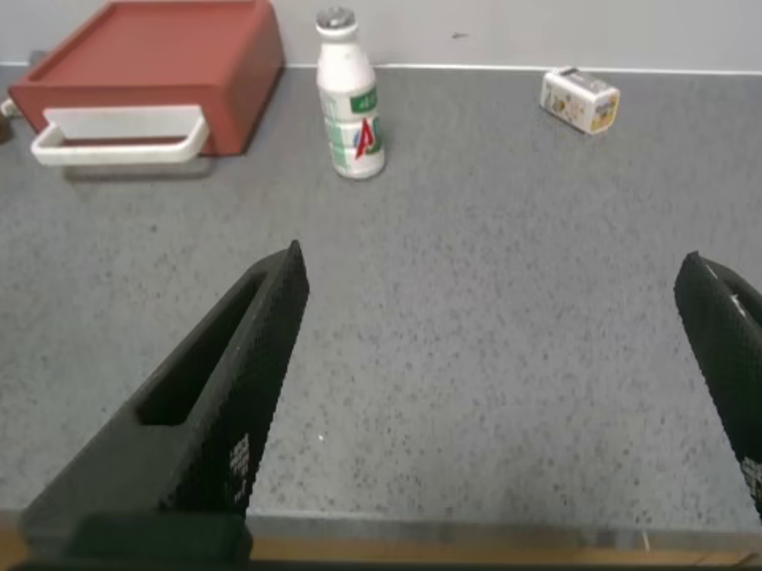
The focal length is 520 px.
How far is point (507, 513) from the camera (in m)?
0.29
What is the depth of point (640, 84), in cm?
63.0
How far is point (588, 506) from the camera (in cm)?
29.3
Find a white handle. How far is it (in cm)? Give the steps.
Location: (175, 119)
Opposite edges: (36, 137), (208, 134)
Span in pixels = √((208 - 36)² + (137 - 134)²) = 172 px
True span ≈ 15.6 cm
Depth = focal length · true span / span in pixels = 520 · 15.6 / 172 = 47.2 cm
